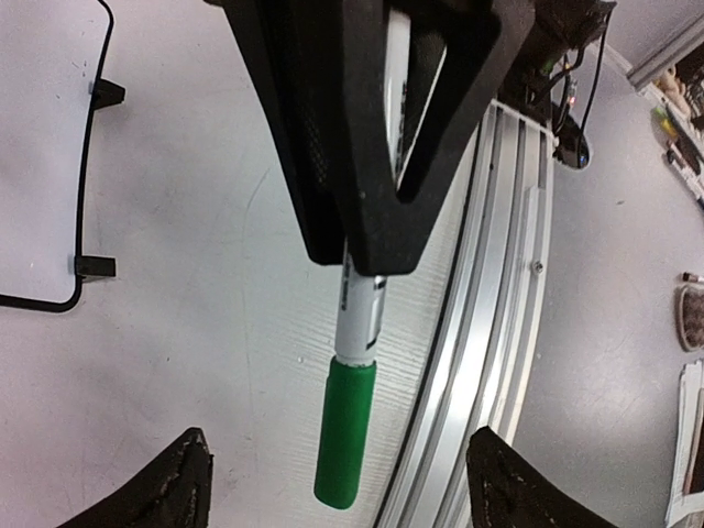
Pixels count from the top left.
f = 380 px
After rotating the frame by 180°, which direction from the aluminium rail at (x=495, y=286), right or left, would you look to find the marker at (x=359, y=314)?
[A] left
[B] right
=> [B] right
To push the marker at (x=359, y=314) away from the aluminium rail at (x=495, y=286), should I put my hand on the left or right side of the marker at (x=359, y=314), as seen from the camera?
[A] left
[B] right
=> [B] right
